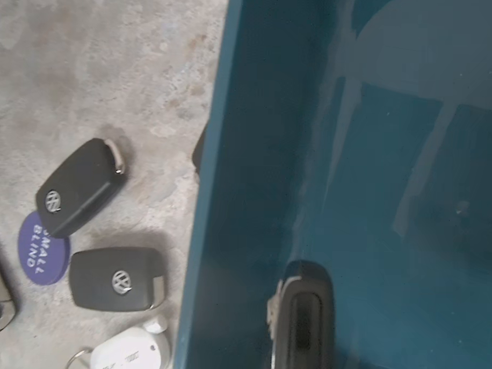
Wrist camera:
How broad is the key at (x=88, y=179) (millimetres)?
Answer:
Close to 39 millimetres.
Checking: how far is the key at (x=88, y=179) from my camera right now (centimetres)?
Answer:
It's 21.8 centimetres away.
